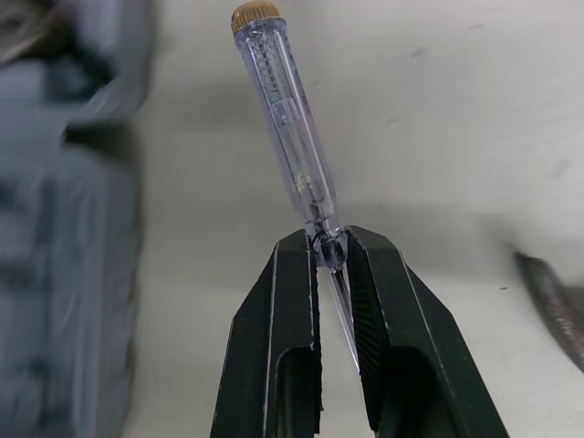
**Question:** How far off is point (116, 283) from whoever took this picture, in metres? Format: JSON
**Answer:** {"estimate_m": 0.127}

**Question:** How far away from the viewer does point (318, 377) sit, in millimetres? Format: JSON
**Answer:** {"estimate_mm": 62}

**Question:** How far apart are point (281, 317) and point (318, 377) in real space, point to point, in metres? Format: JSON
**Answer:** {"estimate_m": 0.012}

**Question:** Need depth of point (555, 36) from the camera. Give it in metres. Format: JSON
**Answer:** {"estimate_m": 0.104}

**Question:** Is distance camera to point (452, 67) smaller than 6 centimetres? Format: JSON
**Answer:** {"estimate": false}

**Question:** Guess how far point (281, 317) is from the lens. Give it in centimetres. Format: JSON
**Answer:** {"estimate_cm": 6.3}

